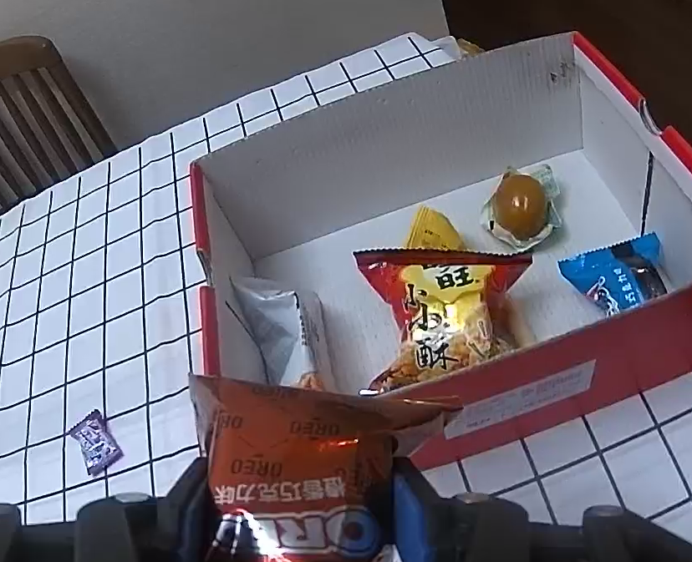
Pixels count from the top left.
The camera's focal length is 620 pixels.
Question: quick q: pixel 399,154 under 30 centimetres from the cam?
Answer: No

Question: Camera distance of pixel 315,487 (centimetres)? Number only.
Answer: 11.6

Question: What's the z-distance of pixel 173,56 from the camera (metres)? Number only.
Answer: 1.217

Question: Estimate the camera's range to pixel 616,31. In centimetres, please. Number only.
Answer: 176.3

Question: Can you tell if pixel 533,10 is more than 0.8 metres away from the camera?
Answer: Yes

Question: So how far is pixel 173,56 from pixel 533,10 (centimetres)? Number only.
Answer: 132.6

